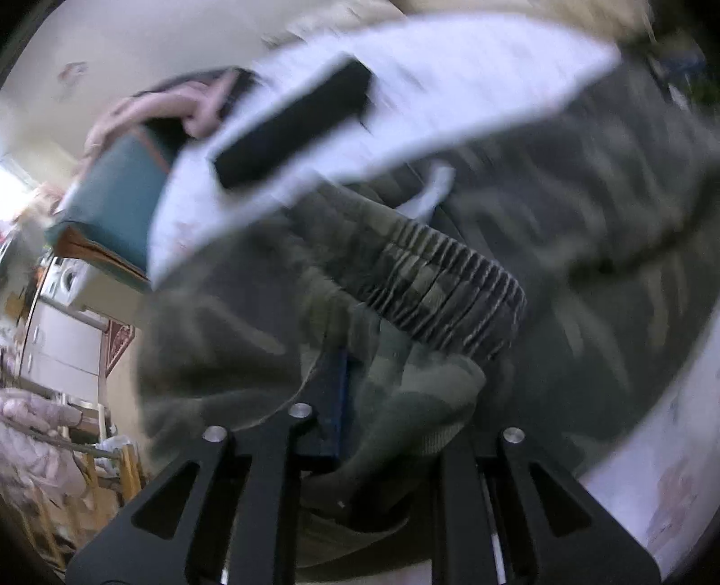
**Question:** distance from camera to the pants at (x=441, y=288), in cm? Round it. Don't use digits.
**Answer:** Ten centimetres.

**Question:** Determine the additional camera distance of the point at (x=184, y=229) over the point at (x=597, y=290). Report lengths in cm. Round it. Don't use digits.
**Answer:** Twenty-three centimetres.

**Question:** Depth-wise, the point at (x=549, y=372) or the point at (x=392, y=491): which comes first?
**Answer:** The point at (x=392, y=491).

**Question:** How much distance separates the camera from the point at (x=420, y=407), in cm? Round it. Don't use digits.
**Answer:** Seven centimetres.

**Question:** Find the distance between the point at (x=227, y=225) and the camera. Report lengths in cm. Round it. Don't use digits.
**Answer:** Thirty-two centimetres.

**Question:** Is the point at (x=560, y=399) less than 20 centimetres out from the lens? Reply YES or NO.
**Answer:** YES.

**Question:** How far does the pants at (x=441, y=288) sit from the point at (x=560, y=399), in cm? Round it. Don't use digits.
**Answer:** Nine centimetres.

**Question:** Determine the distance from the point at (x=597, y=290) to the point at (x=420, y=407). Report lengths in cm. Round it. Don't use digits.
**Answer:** Fourteen centimetres.

